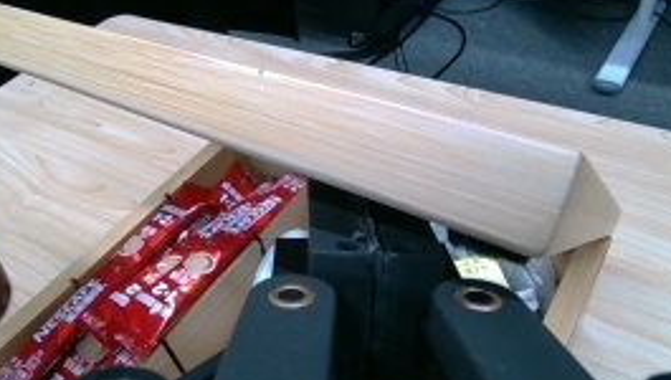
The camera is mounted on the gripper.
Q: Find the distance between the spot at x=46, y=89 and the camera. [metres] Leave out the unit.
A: 0.569
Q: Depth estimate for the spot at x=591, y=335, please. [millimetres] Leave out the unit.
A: 304
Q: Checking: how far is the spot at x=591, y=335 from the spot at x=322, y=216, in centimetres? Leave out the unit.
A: 26.7
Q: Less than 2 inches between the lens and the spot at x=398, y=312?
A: No.
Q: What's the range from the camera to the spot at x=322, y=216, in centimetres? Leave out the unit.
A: 9.0
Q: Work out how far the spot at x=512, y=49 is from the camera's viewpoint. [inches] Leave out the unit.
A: 65.6
